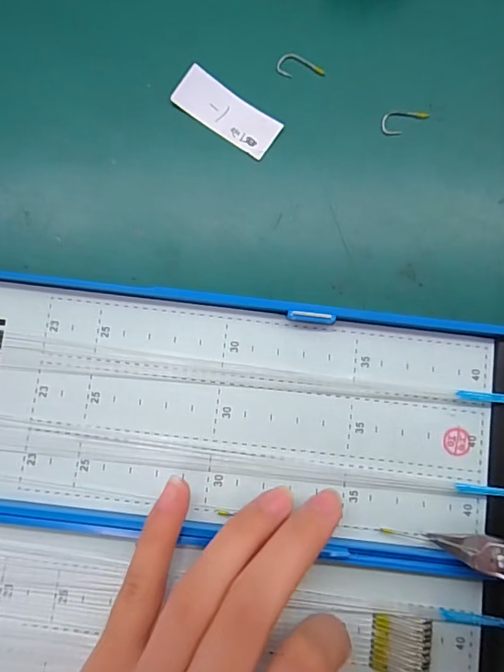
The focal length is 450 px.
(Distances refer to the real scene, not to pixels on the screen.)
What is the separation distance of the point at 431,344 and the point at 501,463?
52mm

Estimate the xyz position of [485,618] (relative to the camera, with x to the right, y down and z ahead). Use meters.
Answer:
(0.084, 0.102, 0.163)

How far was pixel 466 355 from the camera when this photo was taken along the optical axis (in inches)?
7.01

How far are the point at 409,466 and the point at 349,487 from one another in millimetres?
24

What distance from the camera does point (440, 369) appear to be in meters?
0.18

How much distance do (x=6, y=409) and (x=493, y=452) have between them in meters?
0.19

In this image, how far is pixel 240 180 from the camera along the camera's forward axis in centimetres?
18.9

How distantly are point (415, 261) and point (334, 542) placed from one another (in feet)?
0.37

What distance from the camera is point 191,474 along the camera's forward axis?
171 mm

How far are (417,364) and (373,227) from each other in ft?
0.19

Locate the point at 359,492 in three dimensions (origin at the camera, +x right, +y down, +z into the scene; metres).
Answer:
(0.041, 0.059, 0.171)

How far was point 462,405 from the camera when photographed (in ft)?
0.58

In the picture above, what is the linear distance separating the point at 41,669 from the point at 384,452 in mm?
147

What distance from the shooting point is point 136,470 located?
171 mm

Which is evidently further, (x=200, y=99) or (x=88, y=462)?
(x=200, y=99)

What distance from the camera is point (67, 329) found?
177 millimetres

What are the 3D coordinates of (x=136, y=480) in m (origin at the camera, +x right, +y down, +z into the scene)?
(-0.044, 0.054, 0.170)

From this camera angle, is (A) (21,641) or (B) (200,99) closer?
(A) (21,641)

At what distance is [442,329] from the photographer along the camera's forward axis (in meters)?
0.18

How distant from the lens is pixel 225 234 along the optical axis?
0.608ft
